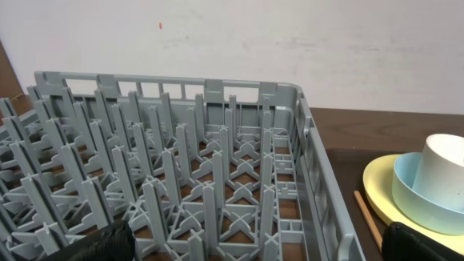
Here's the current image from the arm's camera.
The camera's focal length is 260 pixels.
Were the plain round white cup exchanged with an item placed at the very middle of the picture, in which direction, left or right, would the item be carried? Right
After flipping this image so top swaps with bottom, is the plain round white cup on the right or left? Right
